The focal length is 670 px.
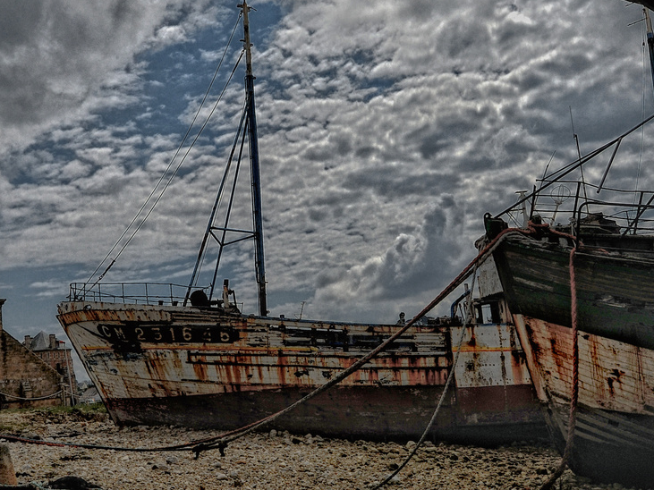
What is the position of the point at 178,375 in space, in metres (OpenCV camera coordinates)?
(-3.35, 2.90, 14.97)

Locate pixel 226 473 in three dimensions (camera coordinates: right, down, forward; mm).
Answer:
(-1511, 3388, 9999)

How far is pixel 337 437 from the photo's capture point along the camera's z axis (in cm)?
1422

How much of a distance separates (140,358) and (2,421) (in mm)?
5742

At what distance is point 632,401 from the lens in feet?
29.3

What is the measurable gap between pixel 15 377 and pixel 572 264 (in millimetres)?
25488

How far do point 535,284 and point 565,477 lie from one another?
2742 mm

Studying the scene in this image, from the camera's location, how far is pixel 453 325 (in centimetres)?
1444

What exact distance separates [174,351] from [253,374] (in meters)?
1.88

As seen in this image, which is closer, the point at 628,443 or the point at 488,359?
the point at 628,443

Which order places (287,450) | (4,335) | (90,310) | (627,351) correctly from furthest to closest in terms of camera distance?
(4,335) → (90,310) → (287,450) → (627,351)

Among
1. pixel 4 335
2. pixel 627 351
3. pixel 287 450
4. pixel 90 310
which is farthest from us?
pixel 4 335

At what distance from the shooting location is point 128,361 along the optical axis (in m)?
15.4

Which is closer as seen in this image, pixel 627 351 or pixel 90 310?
pixel 627 351

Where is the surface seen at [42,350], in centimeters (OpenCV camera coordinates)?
(-1408, 521, 3272)

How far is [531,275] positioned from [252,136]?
40.7 feet

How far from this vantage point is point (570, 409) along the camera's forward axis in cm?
890

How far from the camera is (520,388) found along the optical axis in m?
14.0

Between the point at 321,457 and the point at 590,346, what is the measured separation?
512 centimetres

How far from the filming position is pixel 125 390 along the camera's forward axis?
15.7 meters

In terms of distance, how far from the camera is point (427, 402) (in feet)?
45.5

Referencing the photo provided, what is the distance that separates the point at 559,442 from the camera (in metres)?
10.4

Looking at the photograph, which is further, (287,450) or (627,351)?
(287,450)
